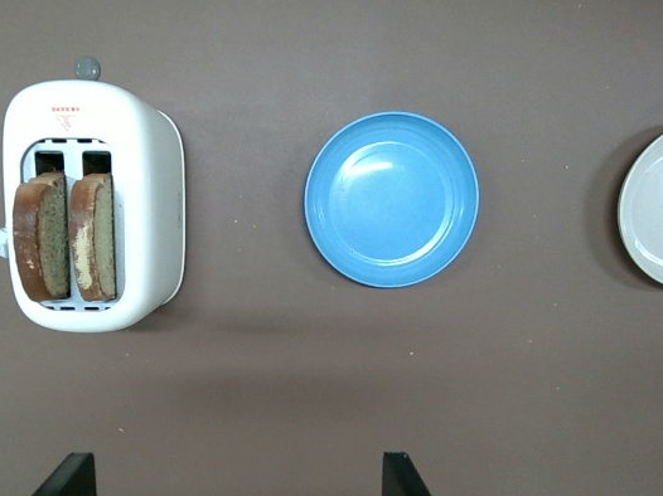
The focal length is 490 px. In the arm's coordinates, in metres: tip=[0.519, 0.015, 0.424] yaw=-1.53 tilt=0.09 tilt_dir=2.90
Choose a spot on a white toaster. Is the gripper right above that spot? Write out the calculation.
White toaster: pixel (69, 127)
Going straight down, the gripper lands at: (271, 268)
Offset right in the image ≈ -0.163 m
Offset up in the image ≈ 0.147 m
Image right, in the arm's axes = (cos(yaw), sin(yaw)) = (cos(-1.53), sin(-1.53)) = (0.041, -0.999)
Image up, in the arm's axes = (-sin(yaw), cos(yaw)) = (0.999, 0.041)
Move = offset right × image right + offset up × image up = -0.163 × (0.041, -0.999) + 0.147 × (0.999, 0.041) = (0.140, 0.169) m
New position = tip + move = (0.519, 0.015) + (0.140, 0.169) = (0.659, 0.184) m
Length of the move = √(0.140² + 0.169²) = 0.219 m
Lined up (within 0.02 m)? 0.219 ≥ 0.02, so no
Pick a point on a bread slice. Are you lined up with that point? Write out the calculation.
Bread slice: pixel (38, 209)
Going straight down, the gripper lands at: (271, 268)
Offset right in the image ≈ -0.173 m
Offset up in the image ≈ 0.081 m
Image right, in the arm's axes = (cos(yaw), sin(yaw)) = (cos(-1.53), sin(-1.53)) = (0.041, -0.999)
Image up, in the arm's axes = (-sin(yaw), cos(yaw)) = (0.999, 0.041)
Move = offset right × image right + offset up × image up = -0.173 × (0.041, -0.999) + 0.081 × (0.999, 0.041) = (0.074, 0.176) m
New position = tip + move = (0.519, 0.015) + (0.074, 0.176) = (0.593, 0.191) m
Length of the move = √(0.074² + 0.176²) = 0.191 m
Lined up (within 0.02 m)? 0.191 ≥ 0.02, so no
